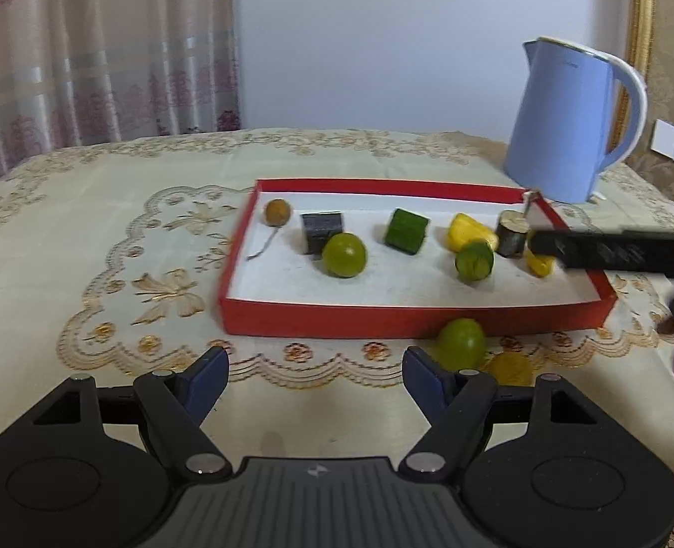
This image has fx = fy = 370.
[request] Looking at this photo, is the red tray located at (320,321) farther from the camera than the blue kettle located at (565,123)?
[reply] nope
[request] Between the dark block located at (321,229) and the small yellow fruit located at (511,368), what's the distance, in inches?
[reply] 7.1 inches
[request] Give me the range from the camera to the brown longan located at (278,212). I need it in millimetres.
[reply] 350 millimetres
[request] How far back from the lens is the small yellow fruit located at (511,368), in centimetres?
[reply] 21.0 centimetres
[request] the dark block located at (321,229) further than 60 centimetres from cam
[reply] nope
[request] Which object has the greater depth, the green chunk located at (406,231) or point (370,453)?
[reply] the green chunk located at (406,231)
